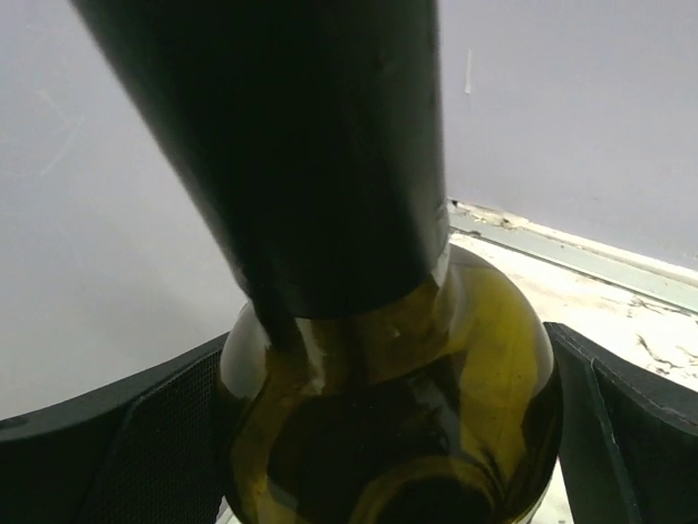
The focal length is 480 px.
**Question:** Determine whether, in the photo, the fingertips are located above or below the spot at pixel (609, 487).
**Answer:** above

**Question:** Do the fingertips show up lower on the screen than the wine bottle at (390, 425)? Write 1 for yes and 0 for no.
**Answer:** 0

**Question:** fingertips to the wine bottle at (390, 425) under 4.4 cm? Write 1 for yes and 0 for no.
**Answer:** 0

